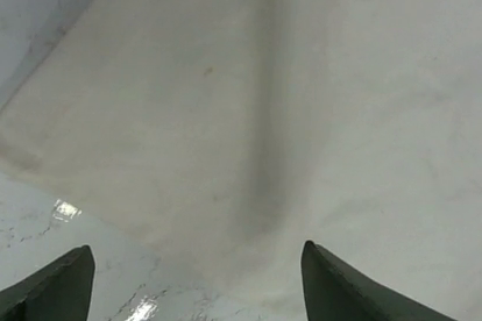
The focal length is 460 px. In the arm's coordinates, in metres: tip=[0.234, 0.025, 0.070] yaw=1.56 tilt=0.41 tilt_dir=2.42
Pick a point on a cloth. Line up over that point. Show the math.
Cloth: at (345, 84)
Spot straight below the gripper: (156, 165)
Gap right in the picture ≈ 0.088 m
Gap up in the picture ≈ 0.028 m
Picture right, in the arm's axes = (cos(yaw), sin(yaw)) = (cos(1.56), sin(1.56)) = (0.011, 1.000)
Picture up, in the arm's axes = (-sin(yaw), cos(yaw)) = (-1.000, 0.011)
Move = gap right * picture right + gap up * picture up = 0.088 * (0.011, 1.000) + 0.028 * (-1.000, 0.011) = (-0.027, 0.088) m
New position = tip + move = (0.234, 0.025) + (-0.027, 0.088) = (0.207, 0.113) m
Distance to move = sqrt((-0.027)^2 + 0.088^2) = 0.092 m
Lined up already (within 0.02 m)? 0.092 >= 0.02, so no
